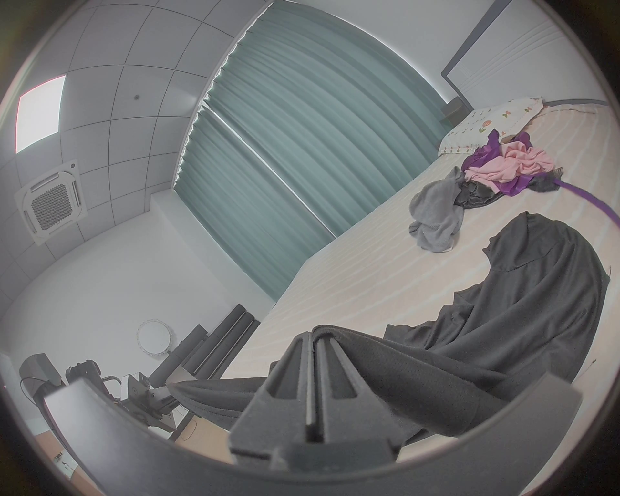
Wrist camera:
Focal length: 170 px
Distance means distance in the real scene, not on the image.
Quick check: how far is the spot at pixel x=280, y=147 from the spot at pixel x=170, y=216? Approximately 7.0 feet
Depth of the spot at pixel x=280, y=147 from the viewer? Approximately 5.2 feet
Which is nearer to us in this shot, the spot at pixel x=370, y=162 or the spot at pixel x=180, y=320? The spot at pixel x=370, y=162
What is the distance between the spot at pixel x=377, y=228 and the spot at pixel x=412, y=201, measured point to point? Approximately 1.4 feet
